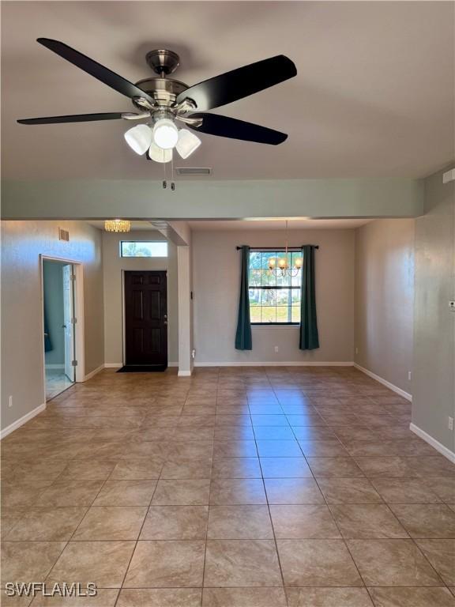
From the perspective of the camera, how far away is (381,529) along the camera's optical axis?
94.7 inches

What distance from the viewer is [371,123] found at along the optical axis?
7.58 feet

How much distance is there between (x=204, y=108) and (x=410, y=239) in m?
4.54

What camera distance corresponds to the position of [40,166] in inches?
123

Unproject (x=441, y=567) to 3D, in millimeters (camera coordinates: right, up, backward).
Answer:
(1250, -1540, -2076)

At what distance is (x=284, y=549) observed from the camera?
2.21 m

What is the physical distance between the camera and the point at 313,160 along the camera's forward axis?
9.89ft

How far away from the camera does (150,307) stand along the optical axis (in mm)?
7555

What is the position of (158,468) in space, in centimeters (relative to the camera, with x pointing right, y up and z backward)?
(-62, -149, -322)

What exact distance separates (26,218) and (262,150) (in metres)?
2.53

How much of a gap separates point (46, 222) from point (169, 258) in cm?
291

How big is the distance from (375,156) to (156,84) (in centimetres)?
213

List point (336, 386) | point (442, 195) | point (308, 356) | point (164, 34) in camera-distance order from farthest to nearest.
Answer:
point (308, 356) → point (336, 386) → point (442, 195) → point (164, 34)

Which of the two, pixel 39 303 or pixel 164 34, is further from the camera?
pixel 39 303

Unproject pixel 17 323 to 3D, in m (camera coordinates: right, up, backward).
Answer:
(-2.47, -0.24, -4.20)

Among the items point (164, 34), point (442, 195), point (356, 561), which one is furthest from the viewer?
point (442, 195)

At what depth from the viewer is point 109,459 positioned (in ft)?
11.1

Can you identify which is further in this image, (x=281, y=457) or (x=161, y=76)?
(x=281, y=457)

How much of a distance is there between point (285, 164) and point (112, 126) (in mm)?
1486

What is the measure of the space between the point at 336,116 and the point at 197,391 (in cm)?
445

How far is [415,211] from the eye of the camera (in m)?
3.67

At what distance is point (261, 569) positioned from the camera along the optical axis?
6.73 ft
